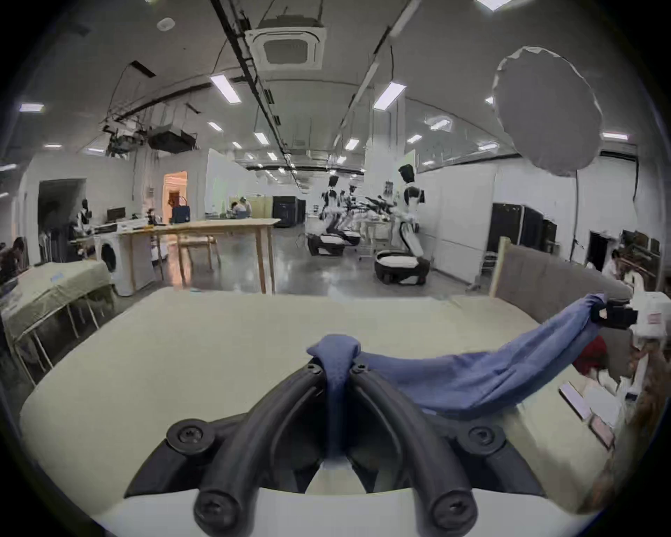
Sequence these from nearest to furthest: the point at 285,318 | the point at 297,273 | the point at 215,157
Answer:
the point at 285,318, the point at 297,273, the point at 215,157

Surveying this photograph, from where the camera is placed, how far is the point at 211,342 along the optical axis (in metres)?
0.52

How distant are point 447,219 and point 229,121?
27.088 ft

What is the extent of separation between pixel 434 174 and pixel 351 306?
3.18 metres

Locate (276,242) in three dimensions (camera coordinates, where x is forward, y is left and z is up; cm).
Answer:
(500.7, 153.4, 68.8)

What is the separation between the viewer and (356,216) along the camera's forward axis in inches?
181.96

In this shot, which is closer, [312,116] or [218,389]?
[218,389]

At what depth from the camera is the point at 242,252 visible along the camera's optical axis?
3794mm

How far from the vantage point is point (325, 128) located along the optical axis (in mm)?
7138

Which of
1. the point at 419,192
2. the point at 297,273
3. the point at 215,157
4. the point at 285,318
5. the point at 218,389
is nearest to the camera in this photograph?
the point at 218,389

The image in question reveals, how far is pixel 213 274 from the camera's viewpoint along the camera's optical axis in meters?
2.48

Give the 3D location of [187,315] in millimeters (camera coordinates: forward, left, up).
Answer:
(636, 589, -186)

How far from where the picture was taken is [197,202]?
524.5 centimetres

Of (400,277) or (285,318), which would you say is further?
(400,277)

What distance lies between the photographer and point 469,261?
242.5 cm

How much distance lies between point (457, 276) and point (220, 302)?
3.02 m

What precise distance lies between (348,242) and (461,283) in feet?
9.21

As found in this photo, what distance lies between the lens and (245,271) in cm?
269.7

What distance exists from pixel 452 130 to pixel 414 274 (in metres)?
7.60

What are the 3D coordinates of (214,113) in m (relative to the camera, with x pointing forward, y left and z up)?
(5.177, 4.737, 6.051)

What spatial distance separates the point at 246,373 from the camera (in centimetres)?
42.4

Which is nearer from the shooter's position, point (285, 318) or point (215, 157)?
point (285, 318)

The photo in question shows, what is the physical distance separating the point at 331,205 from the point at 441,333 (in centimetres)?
316.1
